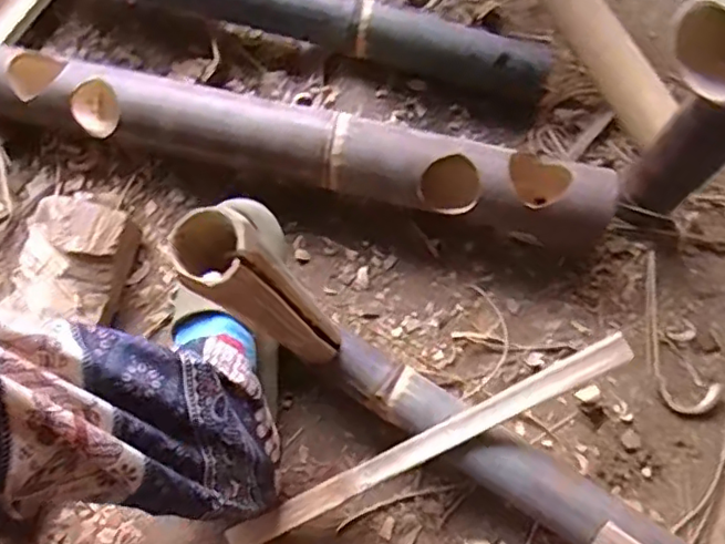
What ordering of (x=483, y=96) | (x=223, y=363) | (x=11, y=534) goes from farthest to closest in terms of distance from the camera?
(x=483, y=96) > (x=11, y=534) > (x=223, y=363)

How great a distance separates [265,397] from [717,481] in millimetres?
424

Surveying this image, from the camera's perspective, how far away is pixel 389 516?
1.970 ft

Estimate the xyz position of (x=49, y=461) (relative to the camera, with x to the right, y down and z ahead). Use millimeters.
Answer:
(-195, 118, 391)

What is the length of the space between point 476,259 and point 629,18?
0.342 meters

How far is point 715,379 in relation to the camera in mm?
640

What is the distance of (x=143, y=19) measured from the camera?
28.61 inches

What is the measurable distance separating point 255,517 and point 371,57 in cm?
48.0

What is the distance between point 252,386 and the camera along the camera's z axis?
54.0cm

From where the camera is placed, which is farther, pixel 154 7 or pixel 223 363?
pixel 154 7

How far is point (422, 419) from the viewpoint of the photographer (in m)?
0.570

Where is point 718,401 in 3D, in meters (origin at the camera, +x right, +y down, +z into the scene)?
(0.335, 0.122, 0.623)

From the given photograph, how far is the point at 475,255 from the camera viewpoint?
2.206 ft

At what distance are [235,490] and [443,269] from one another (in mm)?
300

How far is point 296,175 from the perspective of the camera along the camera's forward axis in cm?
62.5

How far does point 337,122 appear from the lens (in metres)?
0.618

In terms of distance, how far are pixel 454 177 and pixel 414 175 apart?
3.7cm

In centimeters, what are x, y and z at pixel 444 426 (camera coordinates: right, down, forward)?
(7.0, 13.2, 55.7)

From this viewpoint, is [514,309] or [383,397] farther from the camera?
[514,309]

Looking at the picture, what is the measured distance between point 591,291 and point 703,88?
28.6 centimetres

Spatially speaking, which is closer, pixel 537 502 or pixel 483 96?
pixel 537 502

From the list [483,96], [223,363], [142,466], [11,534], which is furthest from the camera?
[483,96]

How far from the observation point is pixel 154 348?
0.472 meters
